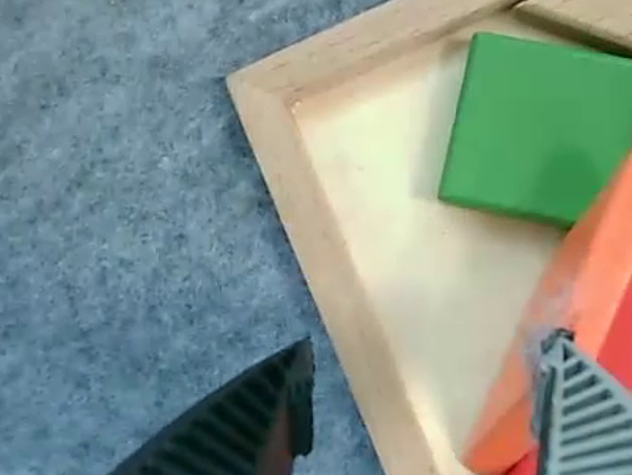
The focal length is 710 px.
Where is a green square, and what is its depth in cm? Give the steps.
Pixel: (546, 123)
Edge pixels: (526, 216), (560, 47)
Size in pixels = √((560 - 526)² + (216 - 47)²) = 172 px
Real size ≈ 3.4 cm
Depth = focal length × real size / size in pixels = 710 × 3.4 / 172 = 14.0 cm
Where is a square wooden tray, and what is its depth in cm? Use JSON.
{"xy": [420, 280], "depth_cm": 15.2}
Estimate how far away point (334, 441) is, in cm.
15.7
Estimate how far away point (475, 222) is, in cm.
15.1
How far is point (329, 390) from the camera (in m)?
0.16
